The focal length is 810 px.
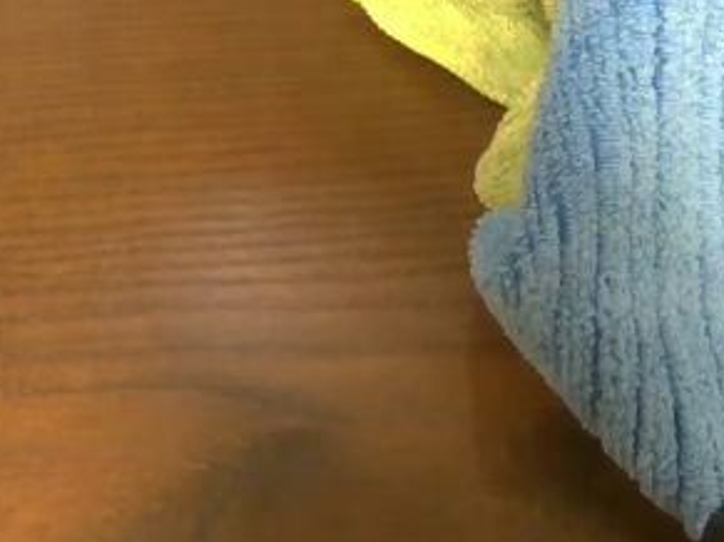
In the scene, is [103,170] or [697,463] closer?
[697,463]

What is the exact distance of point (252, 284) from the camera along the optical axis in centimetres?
21.1

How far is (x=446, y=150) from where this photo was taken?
0.781 ft

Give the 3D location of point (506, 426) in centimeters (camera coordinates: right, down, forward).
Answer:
(3.4, 3.8, 19.8)

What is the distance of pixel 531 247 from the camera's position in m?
0.169

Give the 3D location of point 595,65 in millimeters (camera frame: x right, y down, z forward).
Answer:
(47, -41, 167)

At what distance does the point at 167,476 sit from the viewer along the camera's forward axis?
0.606 feet

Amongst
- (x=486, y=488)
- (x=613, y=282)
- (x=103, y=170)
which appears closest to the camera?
(x=613, y=282)

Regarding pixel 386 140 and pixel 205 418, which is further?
pixel 386 140

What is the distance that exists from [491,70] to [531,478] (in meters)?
0.117

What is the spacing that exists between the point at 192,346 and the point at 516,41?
0.124 meters

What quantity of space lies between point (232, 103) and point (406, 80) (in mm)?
54

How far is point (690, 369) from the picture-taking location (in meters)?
0.174

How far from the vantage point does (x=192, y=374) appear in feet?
0.648

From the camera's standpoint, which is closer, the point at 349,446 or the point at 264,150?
the point at 349,446

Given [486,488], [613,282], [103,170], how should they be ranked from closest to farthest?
[613,282] → [486,488] → [103,170]

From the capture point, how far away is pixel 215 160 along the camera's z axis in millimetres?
230

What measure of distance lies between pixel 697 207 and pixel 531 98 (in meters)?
0.051

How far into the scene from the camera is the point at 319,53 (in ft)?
0.830

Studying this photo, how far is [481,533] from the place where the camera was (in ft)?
0.608

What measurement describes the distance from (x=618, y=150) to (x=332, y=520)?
0.101 meters

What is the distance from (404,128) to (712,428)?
117 mm

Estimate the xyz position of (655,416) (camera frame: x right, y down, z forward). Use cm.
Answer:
(6.0, 3.0, 17.1)
